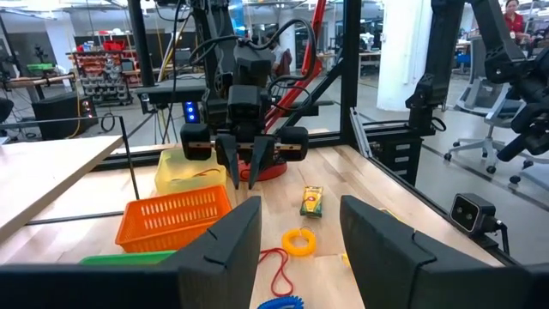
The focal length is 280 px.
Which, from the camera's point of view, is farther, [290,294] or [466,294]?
[290,294]

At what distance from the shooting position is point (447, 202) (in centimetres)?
196.5

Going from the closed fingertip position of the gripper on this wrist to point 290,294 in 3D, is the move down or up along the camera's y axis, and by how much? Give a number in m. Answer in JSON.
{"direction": "down", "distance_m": 0.143}

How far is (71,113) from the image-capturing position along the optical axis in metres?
3.75

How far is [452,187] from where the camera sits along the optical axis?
7.120 ft

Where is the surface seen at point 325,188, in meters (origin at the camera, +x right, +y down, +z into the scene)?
(0.098, 0.063, 0.565)

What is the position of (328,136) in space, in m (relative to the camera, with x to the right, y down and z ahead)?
(0.151, -0.062, 0.826)

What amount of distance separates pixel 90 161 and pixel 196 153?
140 millimetres

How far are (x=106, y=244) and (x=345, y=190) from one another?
1.394ft

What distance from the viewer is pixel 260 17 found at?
413.1 cm

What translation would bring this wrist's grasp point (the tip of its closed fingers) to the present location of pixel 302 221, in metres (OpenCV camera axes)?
(0.032, 0.088, 0.356)

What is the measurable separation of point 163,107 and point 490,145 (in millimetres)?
2837

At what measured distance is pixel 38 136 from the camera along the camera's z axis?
3.58 m

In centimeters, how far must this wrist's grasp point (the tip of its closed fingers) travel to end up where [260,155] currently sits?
29.1

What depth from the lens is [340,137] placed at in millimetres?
798

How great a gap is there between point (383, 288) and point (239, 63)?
397 millimetres

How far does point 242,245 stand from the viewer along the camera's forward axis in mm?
72

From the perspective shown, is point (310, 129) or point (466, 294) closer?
point (466, 294)

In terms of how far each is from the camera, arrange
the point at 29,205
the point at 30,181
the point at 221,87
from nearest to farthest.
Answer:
the point at 29,205 → the point at 30,181 → the point at 221,87

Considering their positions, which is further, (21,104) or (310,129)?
(21,104)

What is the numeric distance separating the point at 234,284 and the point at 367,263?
4.1 cm

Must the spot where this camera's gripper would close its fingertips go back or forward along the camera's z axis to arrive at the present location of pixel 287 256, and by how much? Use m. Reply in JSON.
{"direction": "forward", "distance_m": 0.274}

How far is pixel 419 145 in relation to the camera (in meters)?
0.83

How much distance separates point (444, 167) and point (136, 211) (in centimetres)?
273.2

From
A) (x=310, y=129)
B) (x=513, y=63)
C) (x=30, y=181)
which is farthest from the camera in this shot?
(x=310, y=129)

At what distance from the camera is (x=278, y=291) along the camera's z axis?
331mm

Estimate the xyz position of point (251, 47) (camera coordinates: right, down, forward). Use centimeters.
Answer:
(-4.0, -17.3, 43.9)
